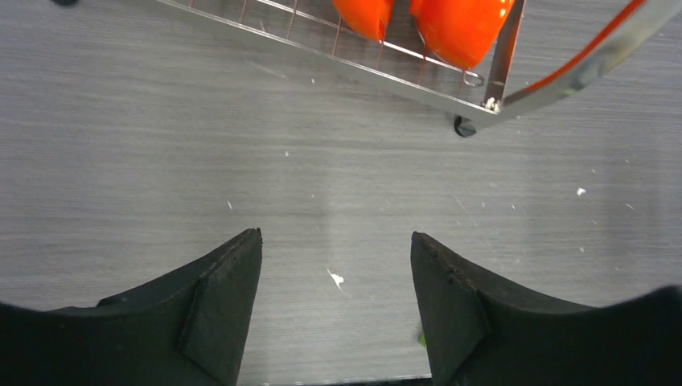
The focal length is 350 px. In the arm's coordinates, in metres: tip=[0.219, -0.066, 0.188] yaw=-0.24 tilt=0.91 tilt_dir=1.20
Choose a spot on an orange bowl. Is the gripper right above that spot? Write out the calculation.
Orange bowl: pixel (460, 24)
Where the gripper would land: (305, 219)
Offset right in the image ≈ 0.097 m
Offset up in the image ≈ 0.136 m
Image right, in the arm's axes = (cos(yaw), sin(yaw)) = (cos(-0.24), sin(-0.24)) = (0.971, -0.238)
Image up, in the arm's axes = (-sin(yaw), cos(yaw)) = (0.238, 0.971)
Move = offset right · image right + offset up · image up = 0.097 · (0.971, -0.238) + 0.136 · (0.238, 0.971) = (0.127, 0.109) m
Target = tip + move = (0.219, -0.066) + (0.127, 0.109) = (0.346, 0.043) m
Length of the move = √(0.127² + 0.109²) = 0.167 m
Lined up (within 0.02 m)? 0.167 ≥ 0.02, so no
